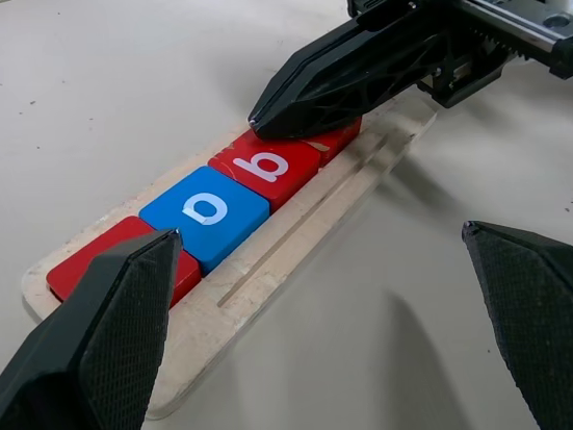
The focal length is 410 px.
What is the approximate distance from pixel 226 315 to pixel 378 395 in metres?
0.046

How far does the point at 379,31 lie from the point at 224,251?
9.2 centimetres

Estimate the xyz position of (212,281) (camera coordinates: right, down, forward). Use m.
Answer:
(-0.022, 0.020, 0.121)

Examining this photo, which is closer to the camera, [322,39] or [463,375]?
[463,375]

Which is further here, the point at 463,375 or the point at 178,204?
the point at 178,204

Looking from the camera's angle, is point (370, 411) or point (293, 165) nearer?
point (370, 411)

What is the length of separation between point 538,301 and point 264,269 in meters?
0.076

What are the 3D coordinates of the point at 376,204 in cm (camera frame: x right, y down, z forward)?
(3.3, -0.4, 15.1)

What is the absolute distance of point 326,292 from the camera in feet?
0.409

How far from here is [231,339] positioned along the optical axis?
0.366 ft

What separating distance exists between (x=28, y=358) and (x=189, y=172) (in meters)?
0.104

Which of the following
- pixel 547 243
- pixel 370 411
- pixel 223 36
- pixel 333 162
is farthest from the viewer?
pixel 223 36

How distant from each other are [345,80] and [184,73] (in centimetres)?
10.2

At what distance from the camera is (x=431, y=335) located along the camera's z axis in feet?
0.381

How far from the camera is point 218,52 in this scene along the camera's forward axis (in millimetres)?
224

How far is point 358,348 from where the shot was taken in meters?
0.113

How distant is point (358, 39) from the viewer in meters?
0.144

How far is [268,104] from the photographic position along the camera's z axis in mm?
151

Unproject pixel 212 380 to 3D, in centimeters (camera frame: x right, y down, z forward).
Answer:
(-1.9, 4.3, 10.5)

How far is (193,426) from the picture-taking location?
0.097 meters

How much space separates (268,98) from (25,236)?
96mm

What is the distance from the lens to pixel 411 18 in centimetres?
14.1

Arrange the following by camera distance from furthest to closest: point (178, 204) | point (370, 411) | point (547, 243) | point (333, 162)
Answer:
point (333, 162) → point (178, 204) → point (370, 411) → point (547, 243)
